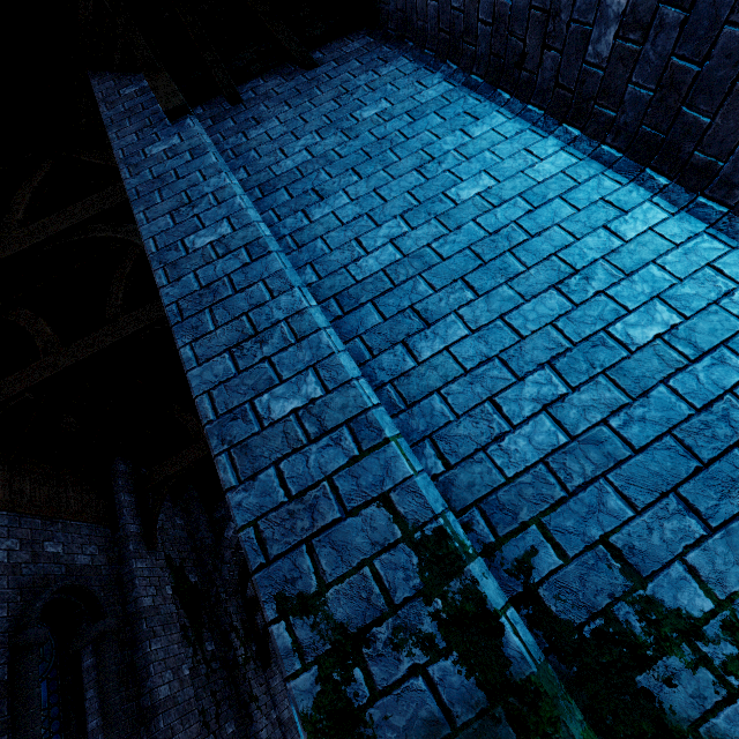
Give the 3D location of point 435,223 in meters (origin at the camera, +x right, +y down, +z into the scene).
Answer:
(0.48, -1.06, 2.67)

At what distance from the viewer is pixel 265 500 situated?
1620mm

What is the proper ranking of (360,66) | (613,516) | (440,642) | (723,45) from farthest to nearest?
(360,66)
(723,45)
(613,516)
(440,642)

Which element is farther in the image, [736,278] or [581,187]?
[581,187]

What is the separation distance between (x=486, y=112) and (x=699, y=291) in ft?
7.51

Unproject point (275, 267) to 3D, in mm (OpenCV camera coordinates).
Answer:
(-589, -640, 2314)

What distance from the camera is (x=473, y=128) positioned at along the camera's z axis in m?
3.14

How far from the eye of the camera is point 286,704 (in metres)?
9.50

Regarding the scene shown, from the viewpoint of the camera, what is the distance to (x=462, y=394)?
2010 mm

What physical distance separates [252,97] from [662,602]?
210 inches

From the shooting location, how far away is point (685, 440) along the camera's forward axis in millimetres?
1718

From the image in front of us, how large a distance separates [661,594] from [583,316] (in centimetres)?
136

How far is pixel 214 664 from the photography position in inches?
326

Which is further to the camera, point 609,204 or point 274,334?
point 609,204

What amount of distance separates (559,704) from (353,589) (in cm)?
73

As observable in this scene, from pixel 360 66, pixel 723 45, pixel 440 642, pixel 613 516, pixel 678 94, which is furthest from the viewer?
pixel 360 66

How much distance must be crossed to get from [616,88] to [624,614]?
3.09m

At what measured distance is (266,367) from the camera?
6.43 feet

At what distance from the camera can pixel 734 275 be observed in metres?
2.08

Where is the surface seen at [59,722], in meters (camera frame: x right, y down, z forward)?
(-4.49, 5.11, 5.35)

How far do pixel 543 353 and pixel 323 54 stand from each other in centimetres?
448

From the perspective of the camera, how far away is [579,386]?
75.7 inches

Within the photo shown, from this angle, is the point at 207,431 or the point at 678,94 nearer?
the point at 207,431
